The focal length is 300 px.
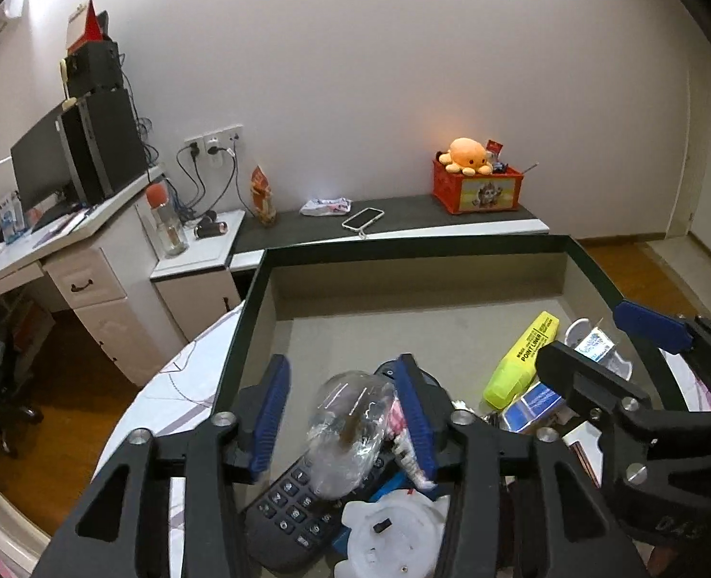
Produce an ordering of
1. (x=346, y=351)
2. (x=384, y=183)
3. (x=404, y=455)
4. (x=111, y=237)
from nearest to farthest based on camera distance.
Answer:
(x=404, y=455) → (x=346, y=351) → (x=111, y=237) → (x=384, y=183)

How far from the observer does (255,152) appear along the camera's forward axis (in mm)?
982

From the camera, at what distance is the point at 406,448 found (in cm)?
11.5

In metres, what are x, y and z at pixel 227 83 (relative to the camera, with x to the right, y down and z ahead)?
(-0.445, -0.733, 0.791)

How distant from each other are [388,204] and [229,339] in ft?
3.271

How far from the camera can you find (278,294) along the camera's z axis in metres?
0.235

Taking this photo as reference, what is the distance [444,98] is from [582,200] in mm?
1099

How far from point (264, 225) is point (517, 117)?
1.191m

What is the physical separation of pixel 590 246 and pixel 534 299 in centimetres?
195.9

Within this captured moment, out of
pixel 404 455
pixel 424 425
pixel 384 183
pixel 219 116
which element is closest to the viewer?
pixel 424 425

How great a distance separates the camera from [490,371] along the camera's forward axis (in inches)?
7.40

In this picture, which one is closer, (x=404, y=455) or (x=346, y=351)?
(x=404, y=455)

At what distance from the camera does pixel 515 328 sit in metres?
0.215

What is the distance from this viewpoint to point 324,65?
818 millimetres

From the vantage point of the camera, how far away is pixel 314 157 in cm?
103.8

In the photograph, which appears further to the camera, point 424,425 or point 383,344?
point 383,344

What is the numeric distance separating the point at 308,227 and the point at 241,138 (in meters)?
0.435

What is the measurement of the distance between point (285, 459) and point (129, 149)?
1.107 meters

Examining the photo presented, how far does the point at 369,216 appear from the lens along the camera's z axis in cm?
104.1

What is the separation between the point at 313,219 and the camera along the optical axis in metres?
1.057

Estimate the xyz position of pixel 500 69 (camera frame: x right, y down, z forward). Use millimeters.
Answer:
(621, -904, 863)

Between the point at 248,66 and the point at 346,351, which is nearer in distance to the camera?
the point at 346,351

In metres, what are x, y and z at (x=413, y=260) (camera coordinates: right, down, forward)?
(0.046, -0.023, 0.230)
